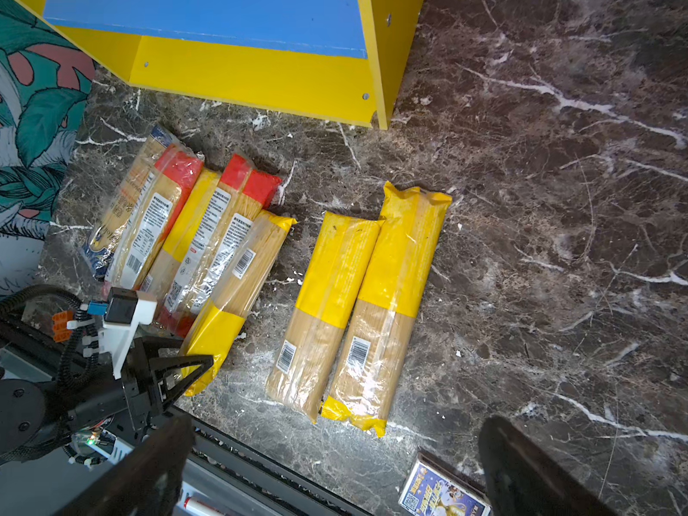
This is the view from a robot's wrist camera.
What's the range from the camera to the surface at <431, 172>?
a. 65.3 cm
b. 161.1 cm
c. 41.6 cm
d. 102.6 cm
c
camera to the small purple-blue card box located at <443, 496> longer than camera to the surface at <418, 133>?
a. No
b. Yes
a
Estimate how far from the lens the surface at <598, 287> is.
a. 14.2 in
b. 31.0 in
a
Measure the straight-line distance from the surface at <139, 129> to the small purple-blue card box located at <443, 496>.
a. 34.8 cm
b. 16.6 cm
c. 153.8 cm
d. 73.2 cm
d
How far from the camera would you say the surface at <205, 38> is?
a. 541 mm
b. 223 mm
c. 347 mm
c
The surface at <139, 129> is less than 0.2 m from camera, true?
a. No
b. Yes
a
